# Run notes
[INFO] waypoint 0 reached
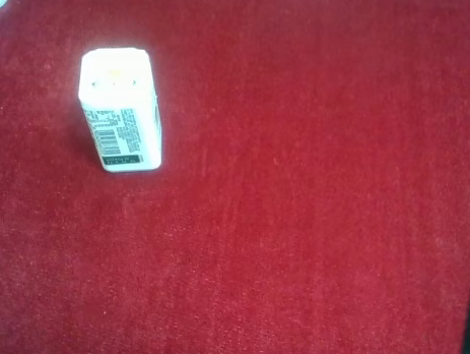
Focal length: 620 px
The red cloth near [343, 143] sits 46.0 centimeters from the camera.
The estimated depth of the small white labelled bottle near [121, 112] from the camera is 39.3 centimeters.
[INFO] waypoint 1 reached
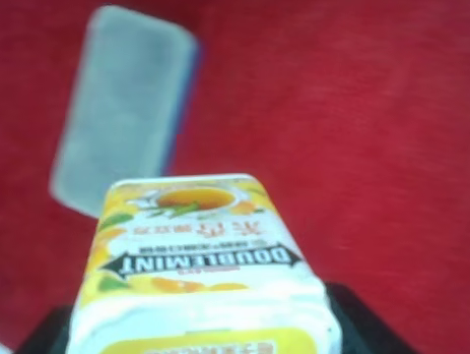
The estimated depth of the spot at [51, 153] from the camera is 38.3 centimeters.
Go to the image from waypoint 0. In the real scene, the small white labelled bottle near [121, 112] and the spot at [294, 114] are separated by 14.3 centimeters, point to point.
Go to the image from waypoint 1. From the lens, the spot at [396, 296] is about 33.9 centimeters away.
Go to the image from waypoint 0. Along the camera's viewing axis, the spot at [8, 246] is 41.7 centimeters out.
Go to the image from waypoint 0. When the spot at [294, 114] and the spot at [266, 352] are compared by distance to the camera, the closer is the spot at [266, 352].
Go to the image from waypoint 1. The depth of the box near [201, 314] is 9.6 centimeters.
